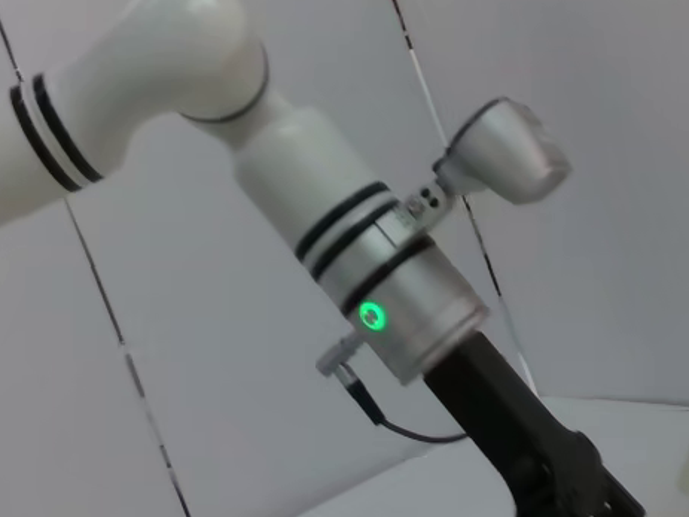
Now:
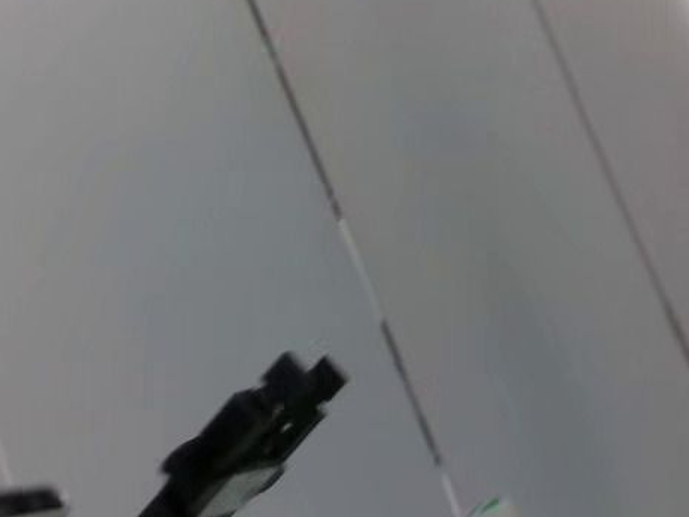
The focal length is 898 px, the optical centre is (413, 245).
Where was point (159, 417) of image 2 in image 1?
[234, 230]
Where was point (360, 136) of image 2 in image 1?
out of view
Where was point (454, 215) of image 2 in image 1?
[537, 44]
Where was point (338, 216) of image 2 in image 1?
[414, 42]
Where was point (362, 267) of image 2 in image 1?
[435, 96]
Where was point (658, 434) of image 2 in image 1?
out of view
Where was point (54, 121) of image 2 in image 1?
out of view
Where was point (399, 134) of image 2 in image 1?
out of view
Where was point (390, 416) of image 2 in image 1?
[454, 244]
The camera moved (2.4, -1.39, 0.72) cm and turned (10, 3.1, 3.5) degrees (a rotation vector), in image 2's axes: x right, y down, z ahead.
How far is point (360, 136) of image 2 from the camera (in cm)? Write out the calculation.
Same point in image 1: out of view, so can't triangulate
Depth ~ 99.0 cm
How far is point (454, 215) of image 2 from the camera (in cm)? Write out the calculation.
Same point in image 1: (537, 44)
Lens distortion: small
Without the rotation = (537, 44) rotated by (-10, -3.1, -3.5) degrees = (478, 199)
Shift in x = 478 - 454 = 24 px
Pixels from centre = 478 - 413 = 65 px
Depth = (focal length * move right - pixels from centre * move ahead) / shift = (898 * 2.4 - 65 * 0.72) / 24 = (2155.2 - 46.8) / 24 = 2108.4 / 24 = 87.9 cm
